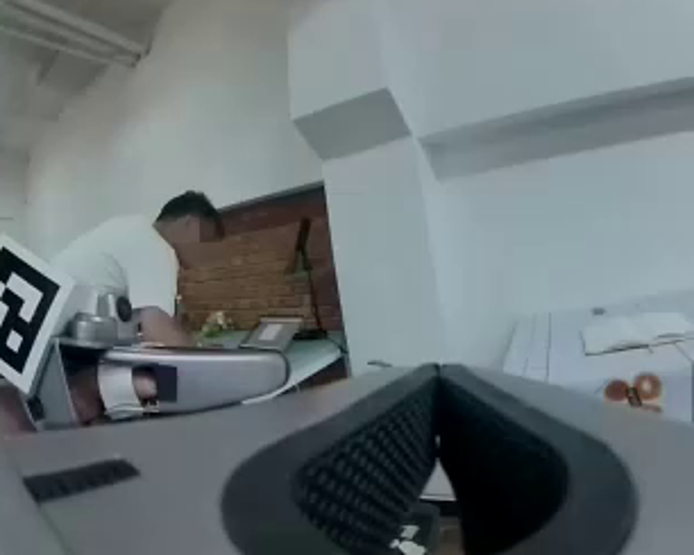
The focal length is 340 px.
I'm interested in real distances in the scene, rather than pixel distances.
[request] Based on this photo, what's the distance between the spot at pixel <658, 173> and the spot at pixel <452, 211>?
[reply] 78.8 cm
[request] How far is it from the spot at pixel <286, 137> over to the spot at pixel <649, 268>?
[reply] 158.1 cm
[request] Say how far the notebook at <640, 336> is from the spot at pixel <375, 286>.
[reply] 86.0 cm
